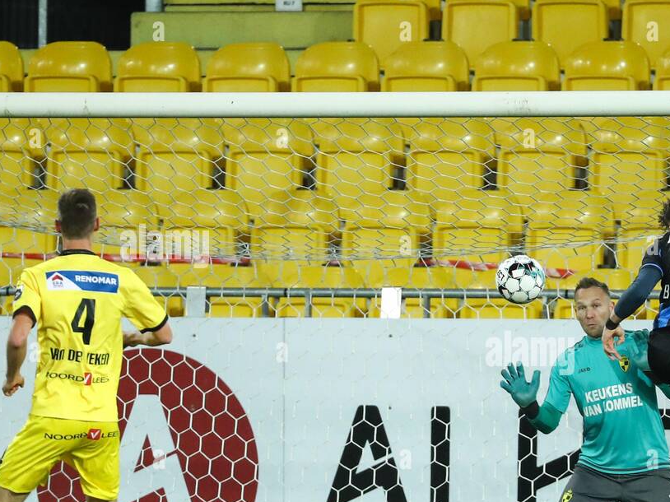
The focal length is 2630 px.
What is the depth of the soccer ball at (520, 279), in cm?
1395.3
